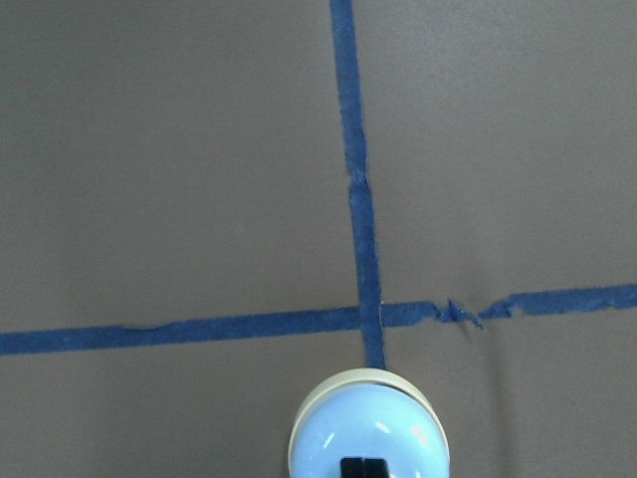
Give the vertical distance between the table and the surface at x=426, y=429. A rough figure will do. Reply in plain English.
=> Its height is 0.03 m.
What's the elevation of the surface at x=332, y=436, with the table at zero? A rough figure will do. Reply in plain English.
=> Its height is 0.03 m.
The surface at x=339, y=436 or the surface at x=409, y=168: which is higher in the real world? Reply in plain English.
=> The surface at x=339, y=436 is higher.
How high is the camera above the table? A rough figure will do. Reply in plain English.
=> It's 0.20 m up.
